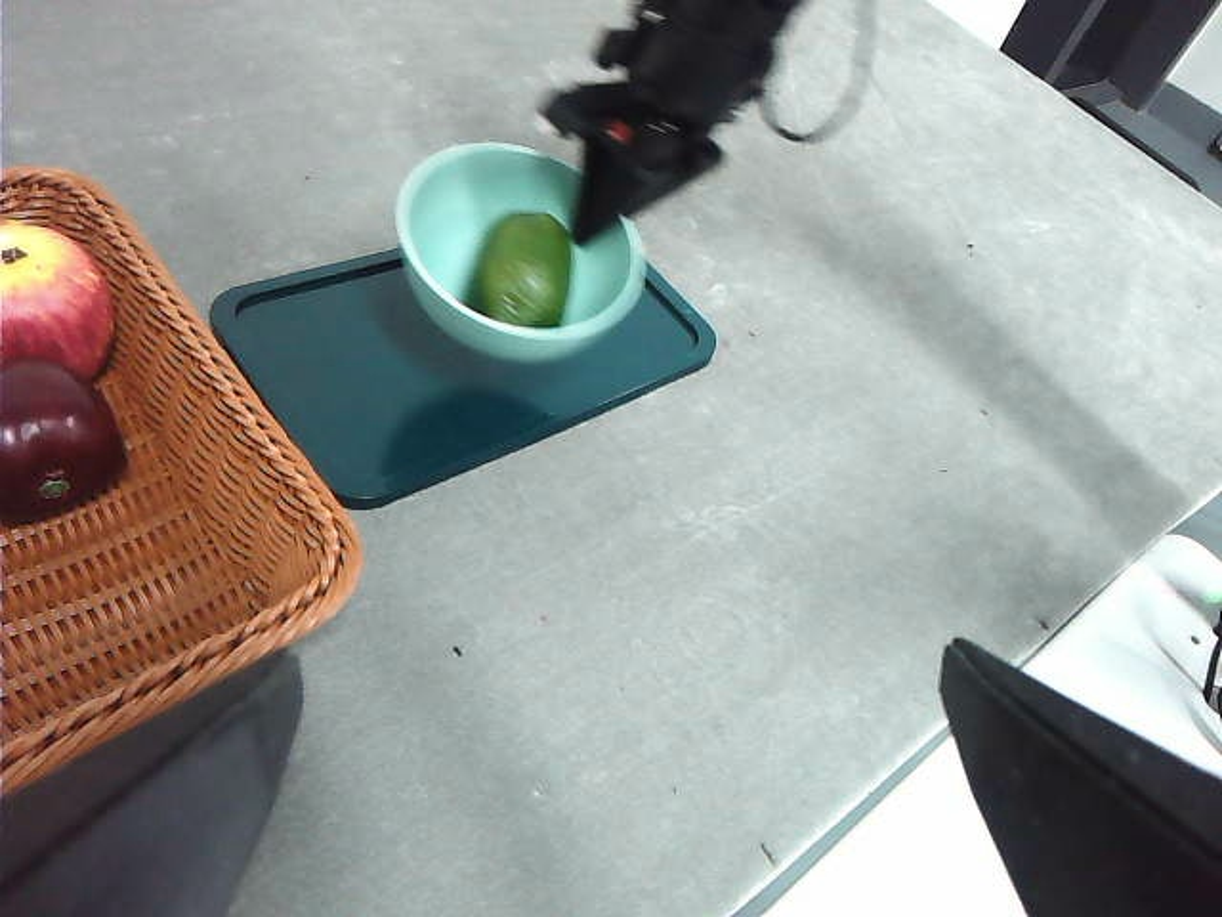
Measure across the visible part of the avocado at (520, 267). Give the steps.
Real size ≈ 5.2 cm
Opposite edges: (476, 256), (569, 279)
Apparent size = √((569 − 476)² + (279 − 256)²) = 96 px
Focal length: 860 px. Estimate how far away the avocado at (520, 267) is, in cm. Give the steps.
Depth = focal length × real size ÷ apparent size = 860 × 5.2 ÷ 96 = 46.6 cm
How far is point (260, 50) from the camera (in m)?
0.64
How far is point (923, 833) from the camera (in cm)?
38.6
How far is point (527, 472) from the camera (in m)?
0.46
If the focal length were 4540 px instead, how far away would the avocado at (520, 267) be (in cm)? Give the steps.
Depth = focal length × real size ÷ apparent size = 4540 × 5.2 ÷ 96 = 245.9 cm
